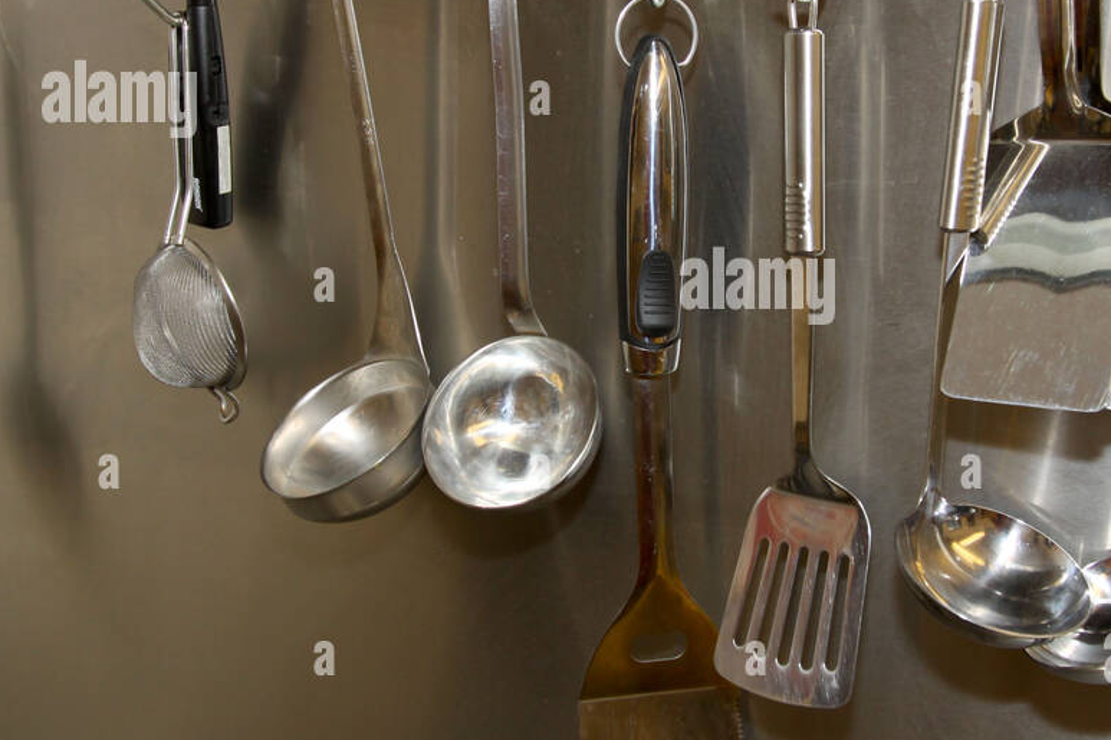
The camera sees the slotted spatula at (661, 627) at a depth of 71 cm.
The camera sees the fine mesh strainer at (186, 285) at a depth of 76 cm.
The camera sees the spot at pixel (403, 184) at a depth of 75 cm.
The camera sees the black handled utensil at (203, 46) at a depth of 71 cm.
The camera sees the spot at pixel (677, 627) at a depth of 71 cm.
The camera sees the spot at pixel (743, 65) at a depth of 69 cm.
